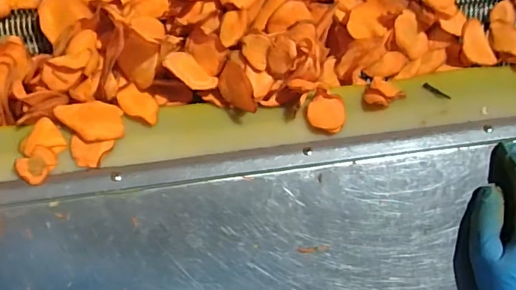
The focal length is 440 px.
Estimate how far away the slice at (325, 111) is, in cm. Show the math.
Edges: (326, 93), (326, 133)
Actual size ≈ 3.5 cm
Size in the image = 133 - 93 = 40 px
Distance from the camera = focal length × actual size / size in the image = 440 × 3.5 / 40 = 38.5 cm
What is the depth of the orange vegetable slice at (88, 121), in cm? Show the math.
Edges: (56, 118), (122, 111)
Actual size ≈ 5.6 cm
Size in the image = √((122 - 56)² + (118 - 111)²) = 66 px
Distance from the camera = focal length × actual size / size in the image = 440 × 5.6 / 66 = 37.3 cm
